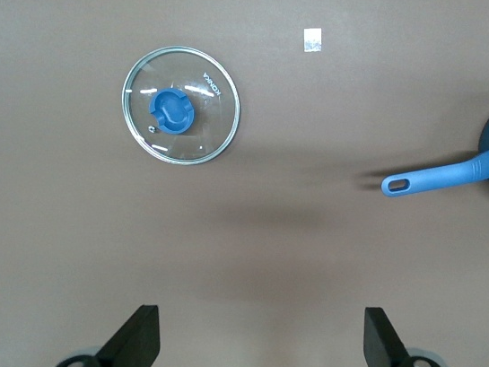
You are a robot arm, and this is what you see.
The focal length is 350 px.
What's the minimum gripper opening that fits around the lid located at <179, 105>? 6.7 inches
